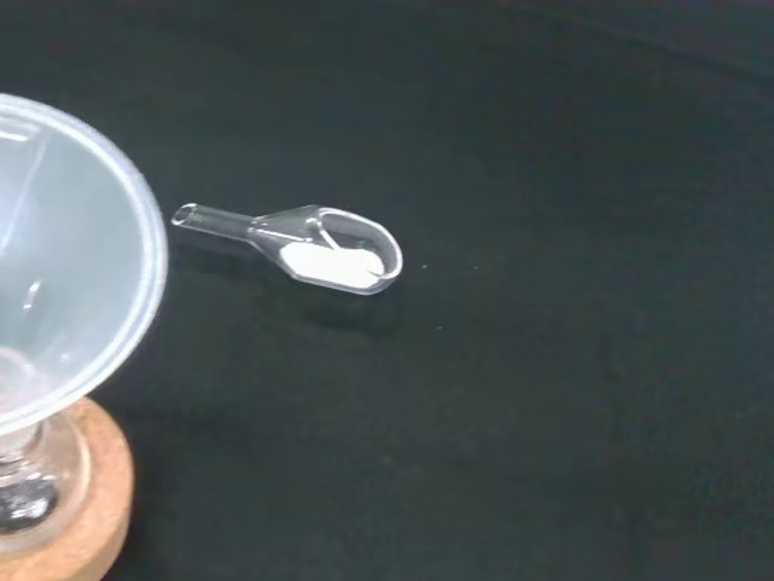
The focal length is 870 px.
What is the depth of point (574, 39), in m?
0.573
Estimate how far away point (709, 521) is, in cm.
38.2
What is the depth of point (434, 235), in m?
0.439
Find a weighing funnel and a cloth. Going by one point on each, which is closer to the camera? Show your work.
Weighing funnel: at (320, 255), depth: about 40.7 cm
Cloth: at (574, 497), depth: about 37.0 cm
Depths: 37.0 < 40.7
Closer: cloth
